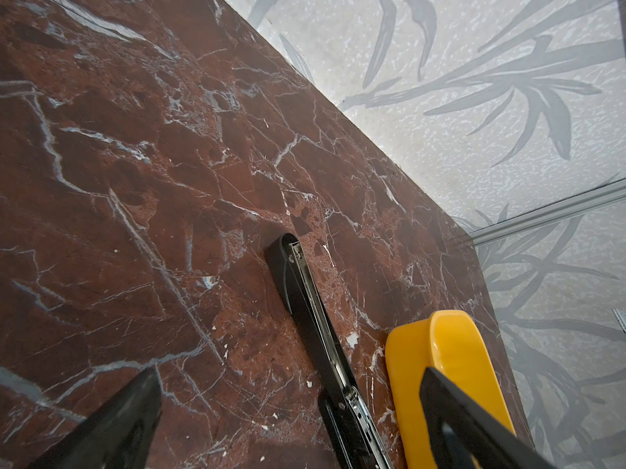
(1) depth of point (x=134, y=197)
(in centimeters)
Solution: 18.1 cm
(2) Compute the depth of point (x=361, y=439) in camera coordinates. (in centimeters)
Solution: 22.1 cm
(3) Can you tell how far point (x=399, y=391) is from the camera, in centimeters?
Solution: 29.7 cm
(4) Point (x=111, y=212) — depth, in centimeters?
Solution: 16.7 cm
(5) For point (x=272, y=62) and point (x=236, y=252), how much farther from the camera is the first, in centimeters?
Solution: 15.1 cm
(6) Where along the depth axis is point (x=391, y=449), counting from the camera, in centimeters?
Solution: 28.0 cm
